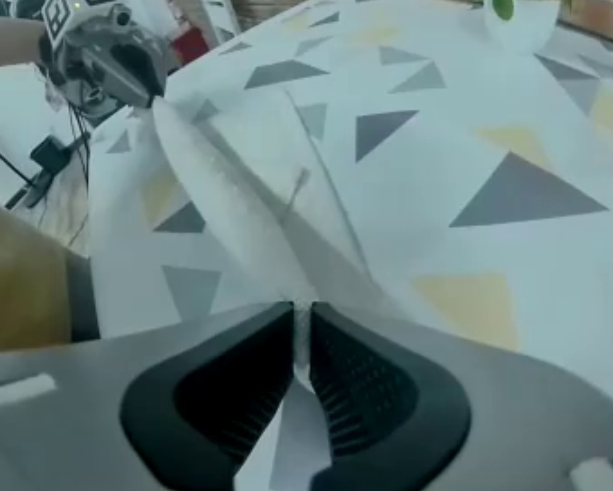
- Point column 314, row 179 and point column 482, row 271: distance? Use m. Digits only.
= 0.133
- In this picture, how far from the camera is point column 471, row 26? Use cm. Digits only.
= 24.7
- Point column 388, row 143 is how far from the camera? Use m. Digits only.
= 0.202
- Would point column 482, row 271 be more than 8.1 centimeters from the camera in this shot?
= Yes
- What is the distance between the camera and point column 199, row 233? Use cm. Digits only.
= 21.4
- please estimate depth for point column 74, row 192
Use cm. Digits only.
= 178.8
